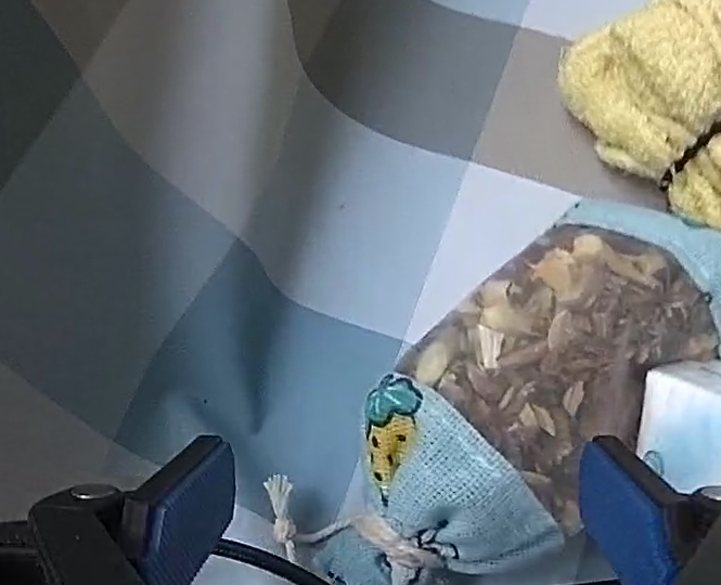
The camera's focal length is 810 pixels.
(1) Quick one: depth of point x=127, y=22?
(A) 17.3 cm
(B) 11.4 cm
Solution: (A) 17.3 cm
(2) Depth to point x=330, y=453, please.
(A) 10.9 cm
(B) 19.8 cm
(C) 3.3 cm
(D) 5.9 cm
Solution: (B) 19.8 cm
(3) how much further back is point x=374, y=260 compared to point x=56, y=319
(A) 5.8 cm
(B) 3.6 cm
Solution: (A) 5.8 cm
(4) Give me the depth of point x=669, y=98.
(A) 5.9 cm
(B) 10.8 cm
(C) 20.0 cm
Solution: (C) 20.0 cm
